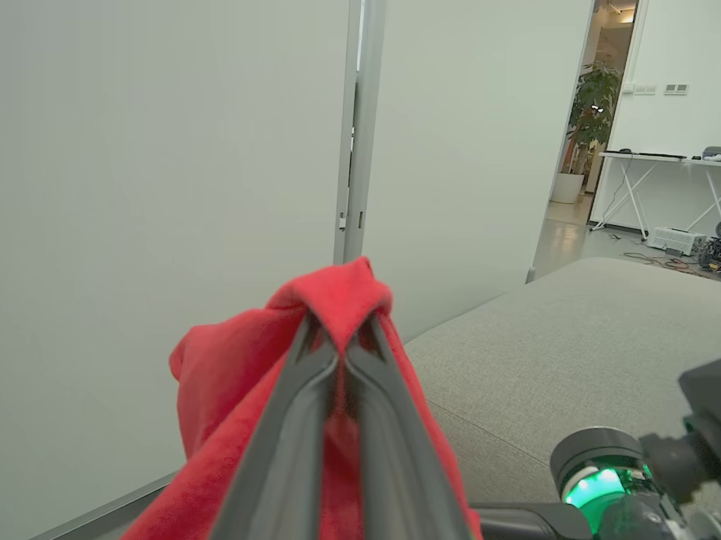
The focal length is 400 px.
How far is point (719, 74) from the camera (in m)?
2.868
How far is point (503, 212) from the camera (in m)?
1.221
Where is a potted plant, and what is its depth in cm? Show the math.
Location: (590, 121)
Endpoints: (570, 202), (604, 64)
Apparent size = √((604 - 570)² + (202 - 64)²) = 142 px
Physical size ≈ 133.0 cm
Depth = focal length · physical size / apparent size = 400 · 133.0 / 142 = 374.6 cm
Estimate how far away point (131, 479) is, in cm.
62.6
